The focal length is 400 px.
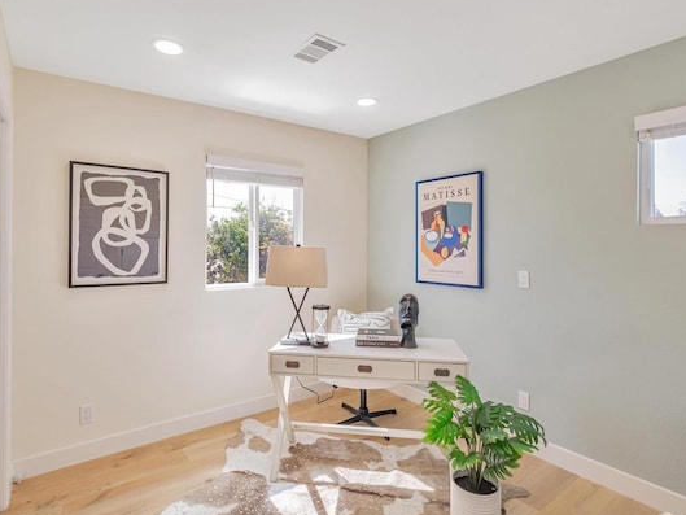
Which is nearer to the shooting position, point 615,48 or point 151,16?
point 151,16

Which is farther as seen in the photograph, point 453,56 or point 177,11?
point 453,56

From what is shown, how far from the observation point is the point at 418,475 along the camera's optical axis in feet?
7.68

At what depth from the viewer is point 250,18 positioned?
184 centimetres

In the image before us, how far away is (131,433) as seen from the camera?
2621 millimetres

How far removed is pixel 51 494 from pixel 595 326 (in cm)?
320

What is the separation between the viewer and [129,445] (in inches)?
103

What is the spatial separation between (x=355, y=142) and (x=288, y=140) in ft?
2.56

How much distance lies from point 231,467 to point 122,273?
1417mm

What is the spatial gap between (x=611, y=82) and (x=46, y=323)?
11.7 feet

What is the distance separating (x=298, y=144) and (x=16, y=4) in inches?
81.1

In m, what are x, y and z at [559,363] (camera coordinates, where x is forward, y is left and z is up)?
(2.52, -1.34, -0.66)

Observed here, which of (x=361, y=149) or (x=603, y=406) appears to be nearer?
(x=603, y=406)

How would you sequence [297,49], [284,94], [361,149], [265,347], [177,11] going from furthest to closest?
[361,149], [265,347], [284,94], [297,49], [177,11]

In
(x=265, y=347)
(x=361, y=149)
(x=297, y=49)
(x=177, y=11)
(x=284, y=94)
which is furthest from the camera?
(x=361, y=149)

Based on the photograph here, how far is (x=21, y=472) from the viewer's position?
223 centimetres

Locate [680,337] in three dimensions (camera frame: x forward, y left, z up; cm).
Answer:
(207, -170, -41)

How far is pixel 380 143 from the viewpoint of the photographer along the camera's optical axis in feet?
12.5

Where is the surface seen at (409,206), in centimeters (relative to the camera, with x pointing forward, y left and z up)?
(352, -58, 45)

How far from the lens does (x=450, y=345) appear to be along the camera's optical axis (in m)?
2.47

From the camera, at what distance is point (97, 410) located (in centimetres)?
251

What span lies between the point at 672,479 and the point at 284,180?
3085 millimetres

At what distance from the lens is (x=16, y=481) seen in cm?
220
